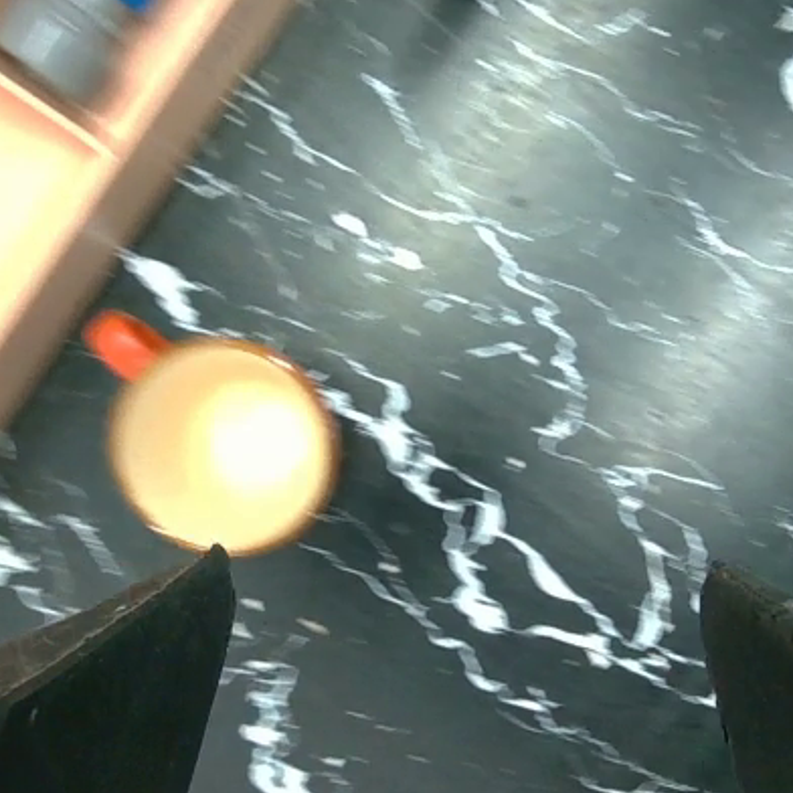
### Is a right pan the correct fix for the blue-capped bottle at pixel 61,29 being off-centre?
No.

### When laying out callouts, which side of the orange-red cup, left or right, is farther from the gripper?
Left.

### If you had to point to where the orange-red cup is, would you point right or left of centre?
Left.

